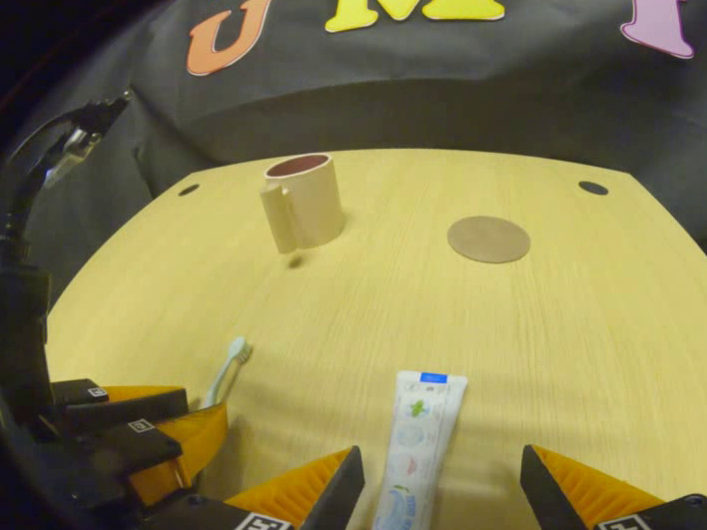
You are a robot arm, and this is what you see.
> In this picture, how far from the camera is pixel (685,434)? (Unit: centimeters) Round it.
10 centimetres
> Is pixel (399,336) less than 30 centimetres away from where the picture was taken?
yes
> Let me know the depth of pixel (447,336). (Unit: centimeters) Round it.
23 centimetres
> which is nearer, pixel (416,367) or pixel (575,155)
pixel (416,367)
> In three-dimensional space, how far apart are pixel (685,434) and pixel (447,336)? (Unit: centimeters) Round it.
22 centimetres
